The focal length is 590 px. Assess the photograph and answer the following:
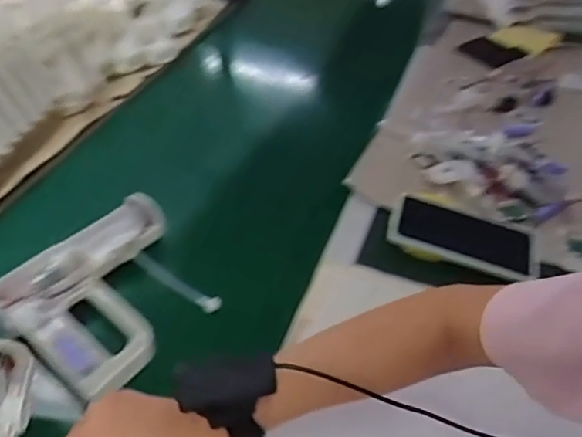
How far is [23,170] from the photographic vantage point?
79.8 centimetres

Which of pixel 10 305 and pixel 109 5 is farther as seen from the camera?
pixel 109 5

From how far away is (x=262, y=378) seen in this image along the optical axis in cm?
40.3

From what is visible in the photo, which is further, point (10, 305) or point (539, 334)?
point (10, 305)

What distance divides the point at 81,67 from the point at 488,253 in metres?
0.688

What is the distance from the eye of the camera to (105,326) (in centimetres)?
59.9

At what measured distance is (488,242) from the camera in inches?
26.68

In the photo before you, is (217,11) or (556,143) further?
(217,11)

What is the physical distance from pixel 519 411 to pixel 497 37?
778 millimetres

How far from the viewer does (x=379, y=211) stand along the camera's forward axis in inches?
28.54

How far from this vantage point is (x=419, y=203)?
2.292ft

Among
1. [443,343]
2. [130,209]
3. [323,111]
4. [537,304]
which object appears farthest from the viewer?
[323,111]

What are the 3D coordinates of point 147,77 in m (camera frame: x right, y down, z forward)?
(-0.241, -0.237, 0.987)

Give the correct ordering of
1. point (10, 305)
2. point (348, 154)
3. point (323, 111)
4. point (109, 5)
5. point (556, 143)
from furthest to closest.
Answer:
1. point (348, 154)
2. point (323, 111)
3. point (109, 5)
4. point (556, 143)
5. point (10, 305)

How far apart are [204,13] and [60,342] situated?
2.511 feet

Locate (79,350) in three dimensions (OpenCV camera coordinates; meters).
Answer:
(-0.210, 0.131, 0.583)

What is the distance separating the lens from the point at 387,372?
0.449 m

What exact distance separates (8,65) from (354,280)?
60.0 centimetres

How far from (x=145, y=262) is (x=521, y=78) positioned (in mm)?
682

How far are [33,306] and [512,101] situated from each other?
0.741m

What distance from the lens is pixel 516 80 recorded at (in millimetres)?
957

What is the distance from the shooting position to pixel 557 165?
753 millimetres

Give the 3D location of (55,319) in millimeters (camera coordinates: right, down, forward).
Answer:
(-235, 100, 585)
